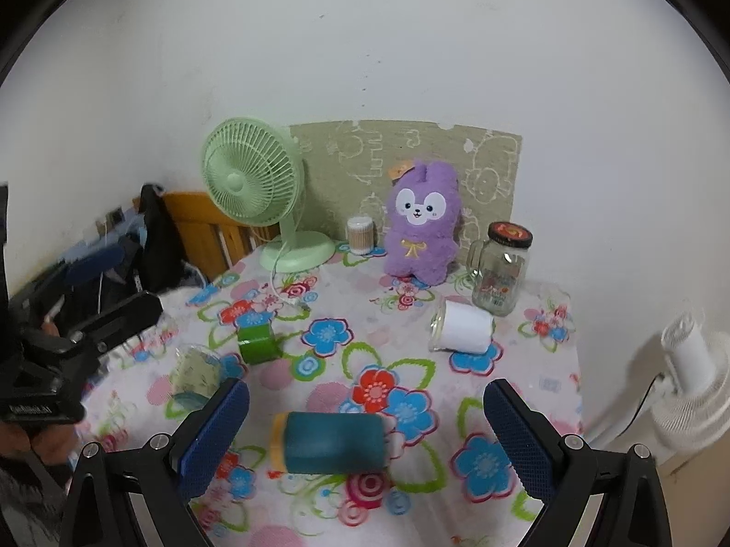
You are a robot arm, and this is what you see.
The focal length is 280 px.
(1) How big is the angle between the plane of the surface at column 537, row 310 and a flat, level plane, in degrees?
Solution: 0°
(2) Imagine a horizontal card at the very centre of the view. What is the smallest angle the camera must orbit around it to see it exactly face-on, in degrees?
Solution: 57°
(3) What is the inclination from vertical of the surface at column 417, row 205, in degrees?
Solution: 34°
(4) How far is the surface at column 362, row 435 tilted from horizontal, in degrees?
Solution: 12°
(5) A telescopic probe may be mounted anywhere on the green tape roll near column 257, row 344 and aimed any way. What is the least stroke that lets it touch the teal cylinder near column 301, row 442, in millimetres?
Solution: 126 millimetres
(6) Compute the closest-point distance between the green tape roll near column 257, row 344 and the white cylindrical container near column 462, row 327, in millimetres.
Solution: 210 millimetres
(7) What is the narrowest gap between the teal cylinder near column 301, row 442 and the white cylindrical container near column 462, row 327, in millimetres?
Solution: 143 millimetres
